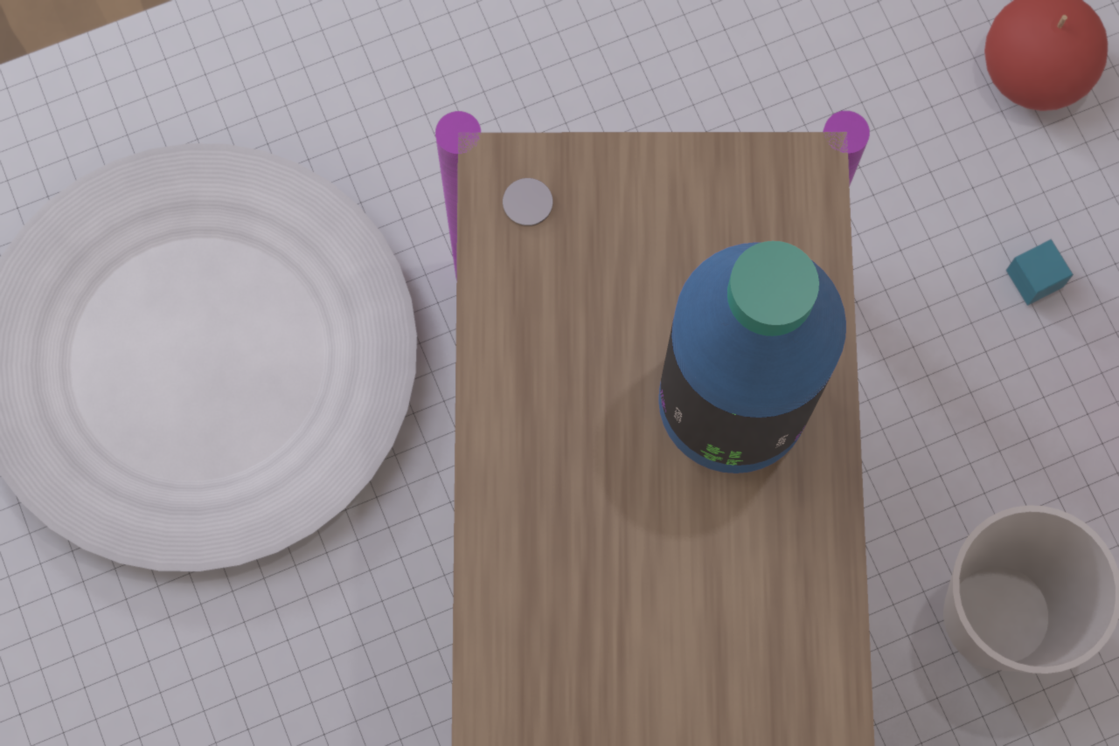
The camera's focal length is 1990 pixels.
which one closer to camera, the cube at [1039, 272] or the bottle at [749, 355]?
bottle
Quick one: the coin at [527, 202] or the plate at [199, 356], which is farther out from the camera?
plate
Estimate how far from the lens the surface at [661, 642] is. In m, please. Leave out the unit.
0.797
I want to know how far the surface at [1047, 243] is from the camera. In m, please. Leave out the unit.
1.026
What depth does the camera see the surface at [879, 696] at, in m? Leave out the unit.
0.985
Estimate depth: the surface at [211, 210]. In m, please. Leave out the unit.
1.042
Tell me the distance from the camera to the surface at [658, 1]. In m, please. Leave out the unit.
1.085
